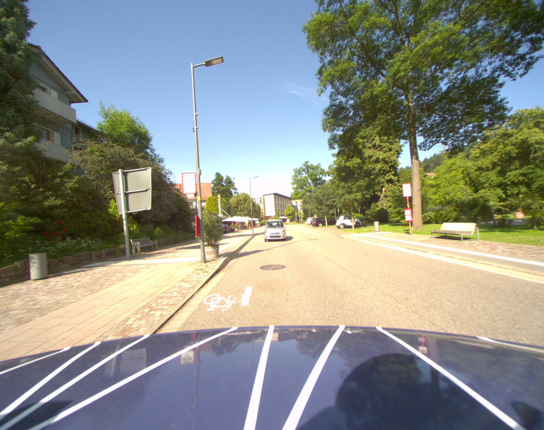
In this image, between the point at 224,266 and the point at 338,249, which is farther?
the point at 338,249

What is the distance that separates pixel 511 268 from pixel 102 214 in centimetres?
1686

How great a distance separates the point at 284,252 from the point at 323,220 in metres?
25.1

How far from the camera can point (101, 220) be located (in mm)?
10932

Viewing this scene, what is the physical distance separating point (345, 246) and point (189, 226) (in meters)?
14.7

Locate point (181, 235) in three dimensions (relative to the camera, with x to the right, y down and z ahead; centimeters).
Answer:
(-793, 185, 1832)

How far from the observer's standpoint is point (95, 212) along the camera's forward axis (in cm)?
1107

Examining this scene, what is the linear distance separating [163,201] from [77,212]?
6024 mm

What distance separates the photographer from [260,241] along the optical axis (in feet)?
56.4

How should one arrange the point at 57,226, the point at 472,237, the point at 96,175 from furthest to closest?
the point at 96,175, the point at 472,237, the point at 57,226

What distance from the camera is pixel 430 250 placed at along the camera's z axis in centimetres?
835

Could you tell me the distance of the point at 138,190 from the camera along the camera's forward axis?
31.9 feet

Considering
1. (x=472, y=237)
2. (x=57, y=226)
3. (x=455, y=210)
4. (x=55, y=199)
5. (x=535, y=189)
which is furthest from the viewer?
(x=535, y=189)

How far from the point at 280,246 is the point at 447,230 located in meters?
8.73

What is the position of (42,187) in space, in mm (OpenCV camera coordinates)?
(-10048, -1196, 9186)

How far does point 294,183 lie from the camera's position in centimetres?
6186

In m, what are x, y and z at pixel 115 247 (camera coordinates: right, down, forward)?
(-8.49, 1.75, 11.28)

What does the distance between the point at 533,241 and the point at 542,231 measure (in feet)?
12.9

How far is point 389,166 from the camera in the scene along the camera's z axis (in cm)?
3698

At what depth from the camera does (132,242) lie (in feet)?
36.3

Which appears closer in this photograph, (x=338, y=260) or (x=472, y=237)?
(x=338, y=260)

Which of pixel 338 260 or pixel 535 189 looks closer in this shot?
pixel 338 260

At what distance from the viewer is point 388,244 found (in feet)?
35.0
